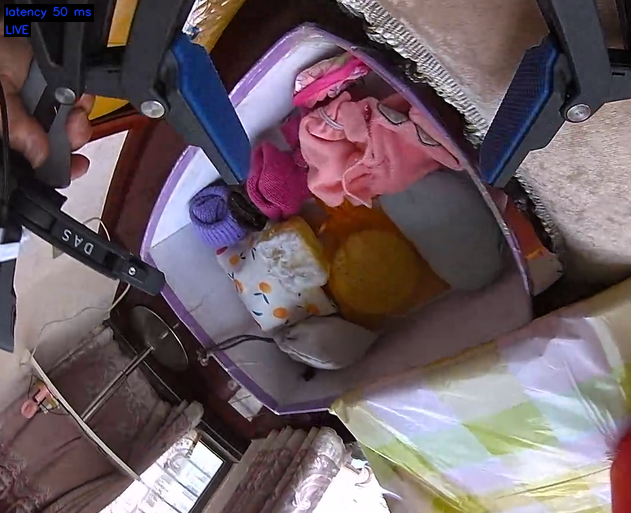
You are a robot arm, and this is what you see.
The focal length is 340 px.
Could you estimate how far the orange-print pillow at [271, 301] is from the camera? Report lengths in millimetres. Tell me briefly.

365mm or so.

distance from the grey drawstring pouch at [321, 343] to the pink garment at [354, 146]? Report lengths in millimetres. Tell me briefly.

Roughly 181mm.

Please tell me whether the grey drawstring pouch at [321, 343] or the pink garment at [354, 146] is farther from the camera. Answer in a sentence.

My answer is the grey drawstring pouch.

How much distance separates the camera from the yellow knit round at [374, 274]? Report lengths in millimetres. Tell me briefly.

315mm from the camera.

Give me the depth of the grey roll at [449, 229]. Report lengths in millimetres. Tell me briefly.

Roughly 264mm.

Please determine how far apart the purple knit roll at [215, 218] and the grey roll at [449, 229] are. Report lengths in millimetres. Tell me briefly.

Best guess: 227mm.

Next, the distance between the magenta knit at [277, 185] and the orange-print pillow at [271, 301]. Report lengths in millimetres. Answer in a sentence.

My estimate is 134mm.

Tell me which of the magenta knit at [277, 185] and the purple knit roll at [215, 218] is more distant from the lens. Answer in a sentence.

The purple knit roll is further away.

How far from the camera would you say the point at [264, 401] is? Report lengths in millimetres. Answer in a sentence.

The point at [264, 401] sits about 365mm away.

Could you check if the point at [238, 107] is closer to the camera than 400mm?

yes

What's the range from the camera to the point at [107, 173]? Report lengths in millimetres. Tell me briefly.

1207mm from the camera.

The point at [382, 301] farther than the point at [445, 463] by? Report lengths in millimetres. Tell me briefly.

81mm more distance.

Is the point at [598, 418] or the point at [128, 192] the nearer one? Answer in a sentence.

Pretty sure it's the point at [598, 418].

